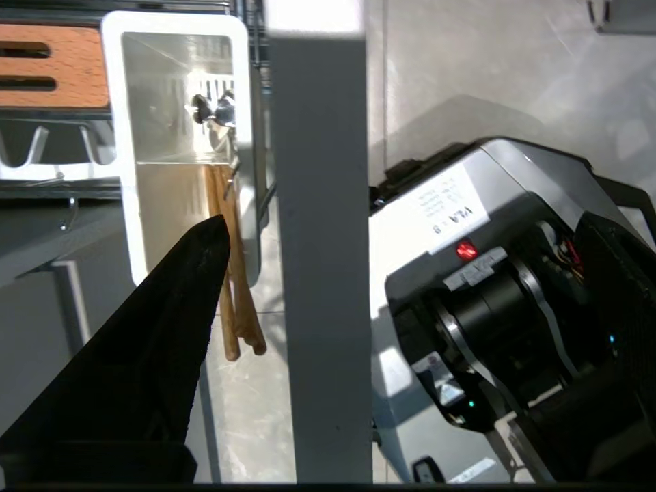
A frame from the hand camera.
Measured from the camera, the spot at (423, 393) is 753 mm away.
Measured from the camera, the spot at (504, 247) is 743 mm away.
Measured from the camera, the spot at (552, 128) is 977 mm away.
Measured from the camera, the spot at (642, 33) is 925 mm away.
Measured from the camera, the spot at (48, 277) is 444 mm away.
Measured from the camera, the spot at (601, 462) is 366 mm away.
